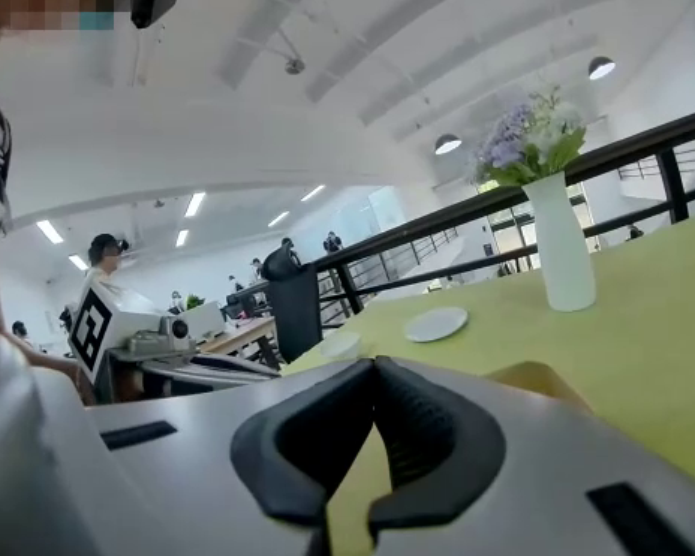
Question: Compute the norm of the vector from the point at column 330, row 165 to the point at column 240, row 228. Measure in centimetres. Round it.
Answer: around 277 cm

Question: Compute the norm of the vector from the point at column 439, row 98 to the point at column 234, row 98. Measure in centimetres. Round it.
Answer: around 374 cm

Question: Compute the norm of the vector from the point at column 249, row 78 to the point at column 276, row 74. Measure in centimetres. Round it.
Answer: around 38 cm

